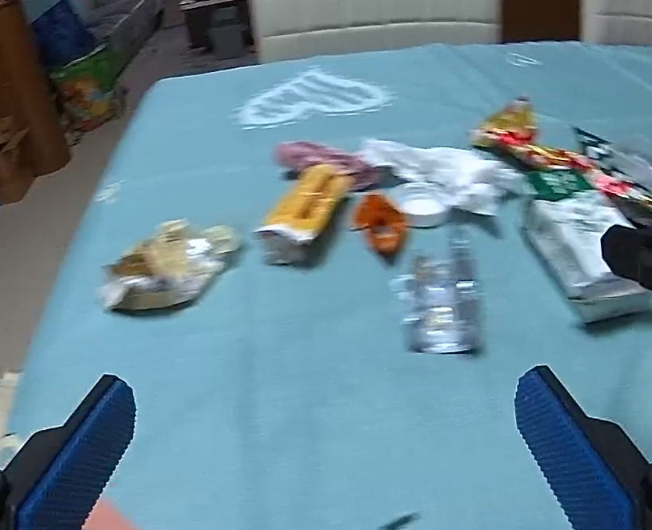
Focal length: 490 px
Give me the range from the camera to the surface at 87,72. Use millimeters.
2239 millimeters
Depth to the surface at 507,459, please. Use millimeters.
200 millimeters
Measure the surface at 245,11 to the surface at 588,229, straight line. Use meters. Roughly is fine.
3.20 meters
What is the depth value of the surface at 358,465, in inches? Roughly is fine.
8 inches
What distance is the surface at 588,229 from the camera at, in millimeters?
261 millimeters
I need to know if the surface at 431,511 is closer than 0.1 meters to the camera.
no
